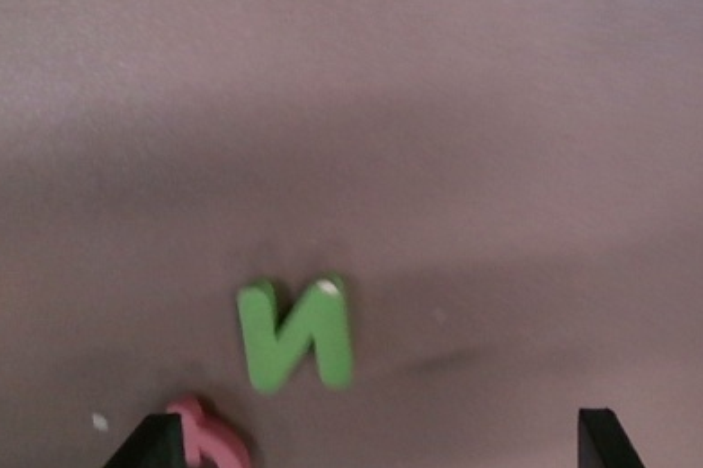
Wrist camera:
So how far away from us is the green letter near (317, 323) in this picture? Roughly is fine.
8 inches

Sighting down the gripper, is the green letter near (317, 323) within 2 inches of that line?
yes

